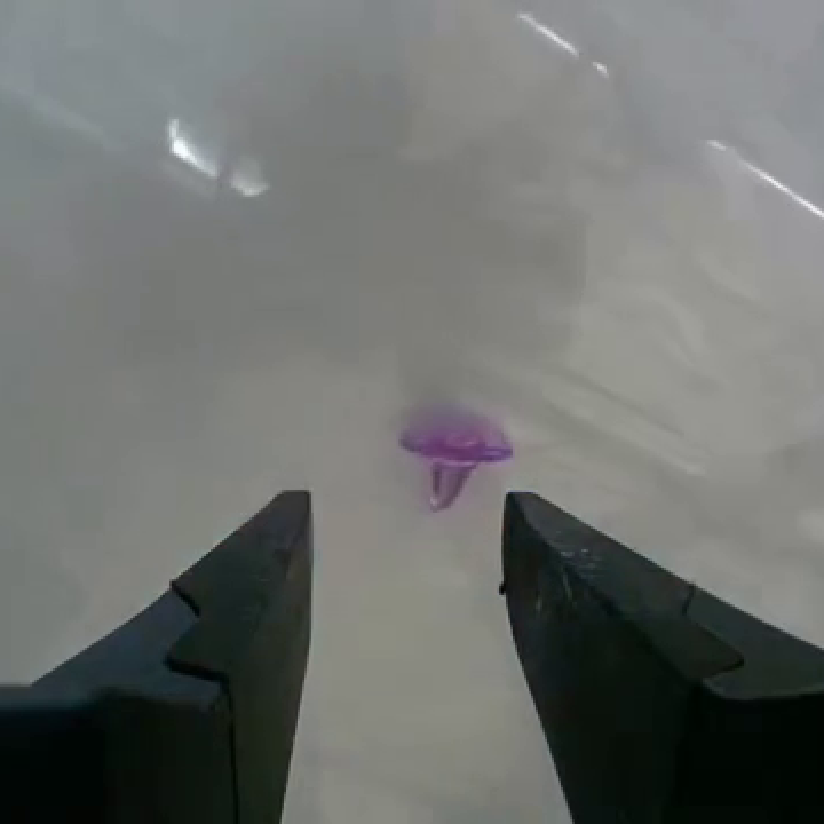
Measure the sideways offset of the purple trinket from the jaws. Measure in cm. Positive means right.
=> 0.9
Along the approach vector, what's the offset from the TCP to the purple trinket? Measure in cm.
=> 5.7
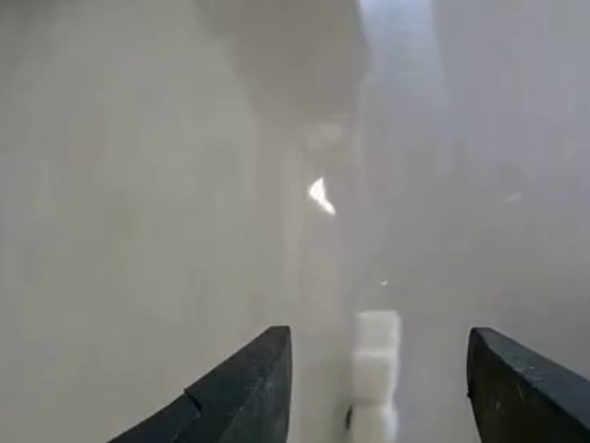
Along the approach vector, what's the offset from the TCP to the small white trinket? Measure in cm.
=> 2.9
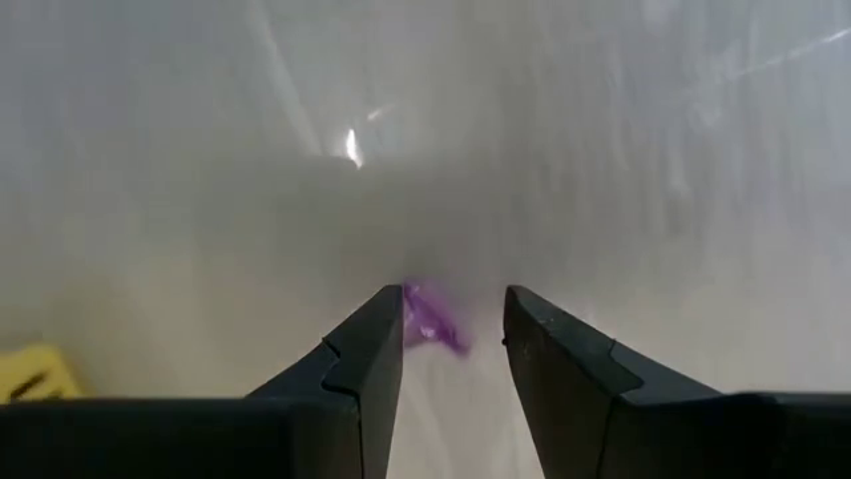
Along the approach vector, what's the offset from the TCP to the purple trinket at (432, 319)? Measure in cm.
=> 0.6
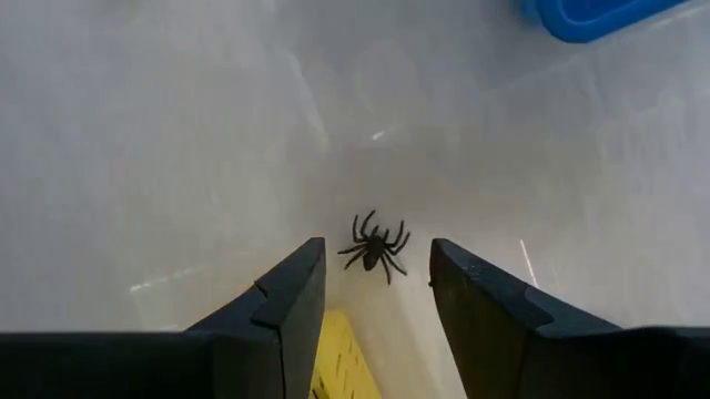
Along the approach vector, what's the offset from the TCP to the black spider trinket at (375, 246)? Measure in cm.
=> 5.0
